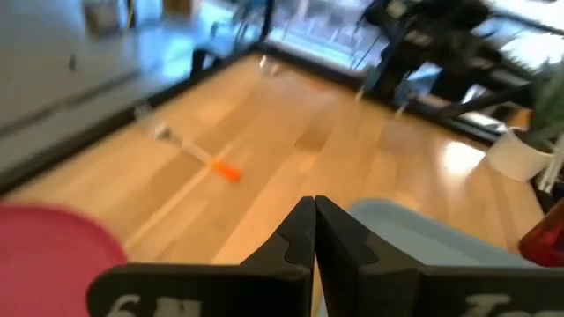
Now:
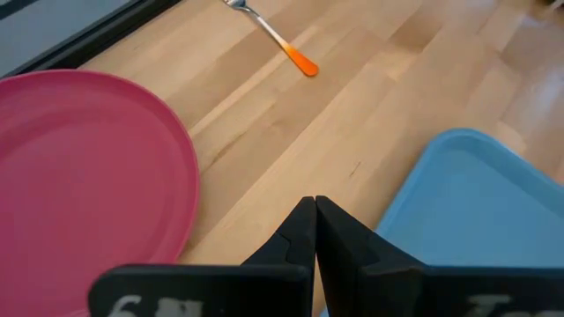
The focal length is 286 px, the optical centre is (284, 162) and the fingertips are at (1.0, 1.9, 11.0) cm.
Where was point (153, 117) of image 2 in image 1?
[85, 234]
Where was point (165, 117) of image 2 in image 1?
[93, 232]
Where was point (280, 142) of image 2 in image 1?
[216, 239]
